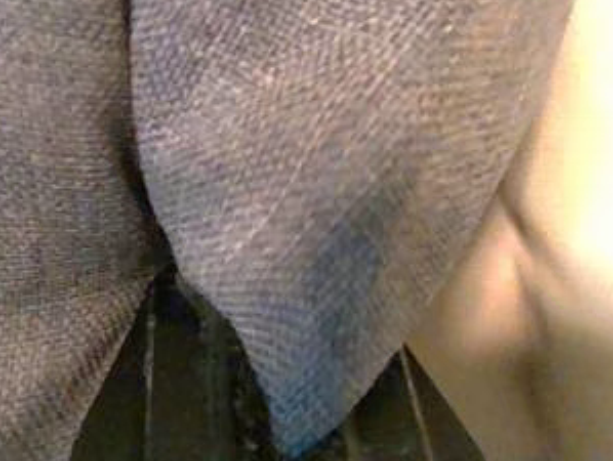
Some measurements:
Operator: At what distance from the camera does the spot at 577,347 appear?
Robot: 4.3 inches
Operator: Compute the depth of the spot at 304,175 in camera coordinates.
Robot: 2.6 inches
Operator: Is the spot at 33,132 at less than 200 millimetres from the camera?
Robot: Yes
